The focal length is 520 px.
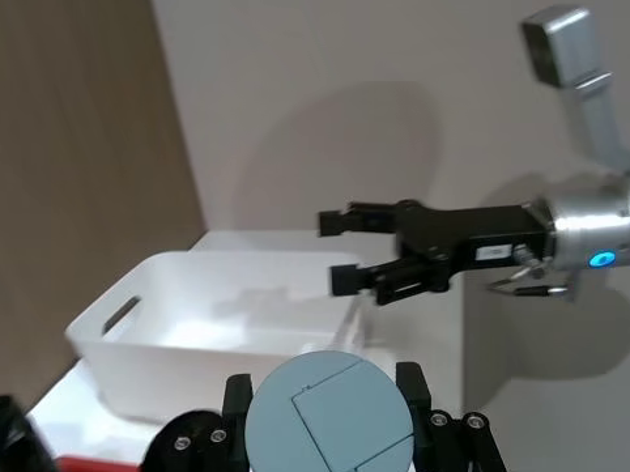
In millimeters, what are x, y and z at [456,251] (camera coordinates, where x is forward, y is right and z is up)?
(328, 90, -10)

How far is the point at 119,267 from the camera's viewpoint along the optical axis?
0.770 meters

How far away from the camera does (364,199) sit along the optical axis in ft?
2.910

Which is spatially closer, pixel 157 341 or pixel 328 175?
pixel 157 341

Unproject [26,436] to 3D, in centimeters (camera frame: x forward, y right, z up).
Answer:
(35.7, -20.2, -14.0)

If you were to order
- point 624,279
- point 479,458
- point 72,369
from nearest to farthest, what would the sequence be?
point 479,458 → point 72,369 → point 624,279

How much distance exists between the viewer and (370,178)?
0.867 meters

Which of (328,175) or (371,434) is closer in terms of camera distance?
(371,434)

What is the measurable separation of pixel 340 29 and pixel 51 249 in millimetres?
511

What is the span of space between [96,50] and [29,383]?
0.451m

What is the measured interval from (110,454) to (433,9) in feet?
2.274

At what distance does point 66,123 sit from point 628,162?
2.070 ft

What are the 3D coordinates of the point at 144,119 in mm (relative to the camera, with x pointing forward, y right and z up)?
(818, -275, 188)

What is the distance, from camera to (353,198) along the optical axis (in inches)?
35.06

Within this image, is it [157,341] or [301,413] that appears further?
[157,341]

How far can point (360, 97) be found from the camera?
31.79 inches

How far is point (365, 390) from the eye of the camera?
6.50 inches

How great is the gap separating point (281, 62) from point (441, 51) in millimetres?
246

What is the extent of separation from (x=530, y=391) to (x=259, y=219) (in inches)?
24.28

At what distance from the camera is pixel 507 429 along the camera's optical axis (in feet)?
3.484

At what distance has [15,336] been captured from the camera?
0.590 meters

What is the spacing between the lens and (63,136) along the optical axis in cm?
65.7

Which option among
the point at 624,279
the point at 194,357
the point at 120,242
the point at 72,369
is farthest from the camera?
the point at 624,279
